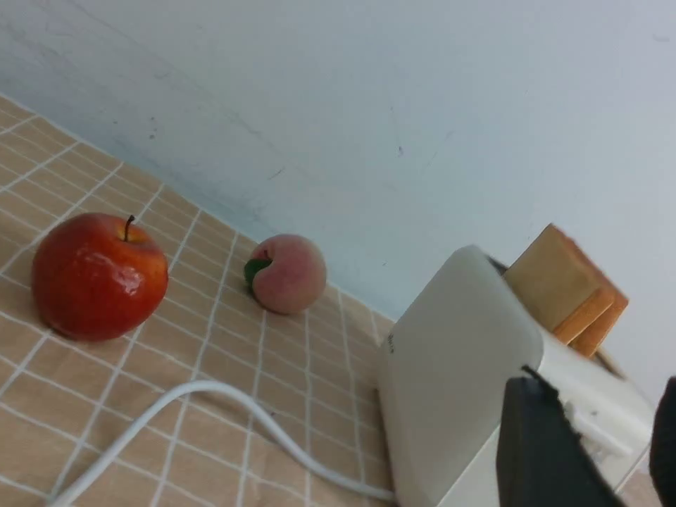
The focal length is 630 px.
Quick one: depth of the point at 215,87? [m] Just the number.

0.710

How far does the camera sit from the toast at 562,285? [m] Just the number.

0.463

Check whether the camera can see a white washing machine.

no

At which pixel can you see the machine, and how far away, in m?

453,365, 0.481 m

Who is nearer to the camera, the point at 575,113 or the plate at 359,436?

not in frame

